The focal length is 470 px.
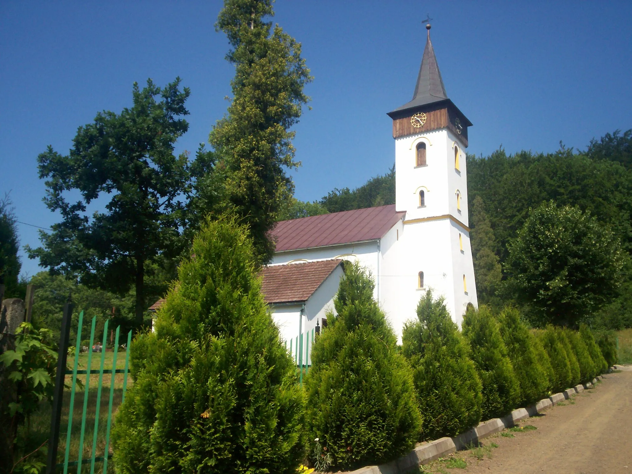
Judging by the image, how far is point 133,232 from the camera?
10750 mm

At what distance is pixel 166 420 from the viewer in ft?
12.1

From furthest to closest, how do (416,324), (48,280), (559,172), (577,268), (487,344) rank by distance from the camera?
(48,280) → (559,172) → (577,268) → (487,344) → (416,324)

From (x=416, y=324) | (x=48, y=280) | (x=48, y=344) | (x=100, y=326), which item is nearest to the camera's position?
(x=48, y=344)

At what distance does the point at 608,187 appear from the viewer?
45688mm

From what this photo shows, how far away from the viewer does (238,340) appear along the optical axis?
391 cm

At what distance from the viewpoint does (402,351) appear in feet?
25.7

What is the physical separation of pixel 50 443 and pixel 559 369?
13396mm

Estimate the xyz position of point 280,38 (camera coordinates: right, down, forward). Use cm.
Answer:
(-121, -683, 1633)

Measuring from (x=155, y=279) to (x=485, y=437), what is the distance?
32.1ft

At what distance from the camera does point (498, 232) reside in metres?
46.4

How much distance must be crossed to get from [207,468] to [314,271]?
18124 mm

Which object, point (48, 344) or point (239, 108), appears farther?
point (239, 108)

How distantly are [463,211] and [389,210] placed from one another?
15.8 feet

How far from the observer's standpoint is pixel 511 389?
30.4ft

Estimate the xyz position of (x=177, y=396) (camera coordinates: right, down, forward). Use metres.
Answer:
(-1.08, 1.24, 3.70)

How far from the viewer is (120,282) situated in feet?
37.3

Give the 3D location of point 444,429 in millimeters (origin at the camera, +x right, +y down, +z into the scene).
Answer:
(1966, 2946, 7266)

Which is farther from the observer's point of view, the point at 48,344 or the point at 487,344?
the point at 487,344

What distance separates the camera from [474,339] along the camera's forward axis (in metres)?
9.61

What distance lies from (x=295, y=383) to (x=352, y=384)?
155 cm

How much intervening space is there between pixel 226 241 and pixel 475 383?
5439 mm

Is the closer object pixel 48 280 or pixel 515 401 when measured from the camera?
pixel 515 401
